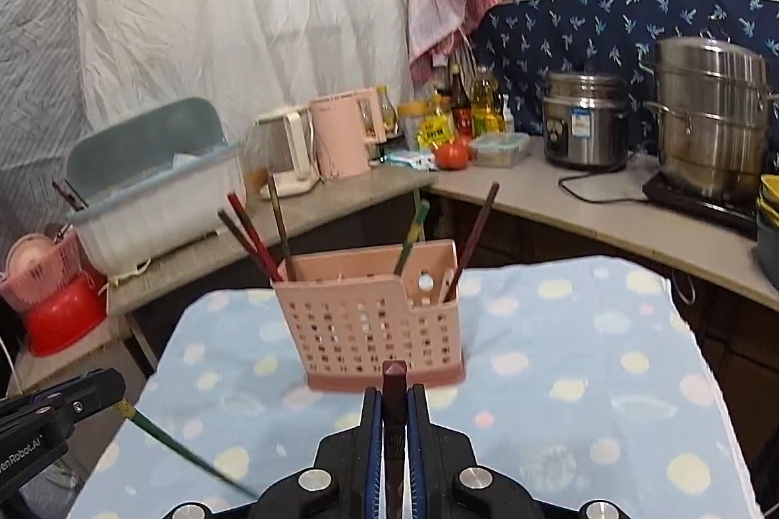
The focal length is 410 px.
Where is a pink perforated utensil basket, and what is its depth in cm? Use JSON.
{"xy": [354, 316], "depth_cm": 40.5}
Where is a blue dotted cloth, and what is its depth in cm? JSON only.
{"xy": [589, 393], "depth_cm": 38.3}
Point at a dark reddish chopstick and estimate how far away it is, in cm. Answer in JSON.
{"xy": [234, 200], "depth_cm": 34.6}
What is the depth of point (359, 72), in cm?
116.6
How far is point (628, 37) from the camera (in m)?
0.86
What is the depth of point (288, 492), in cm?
7.0
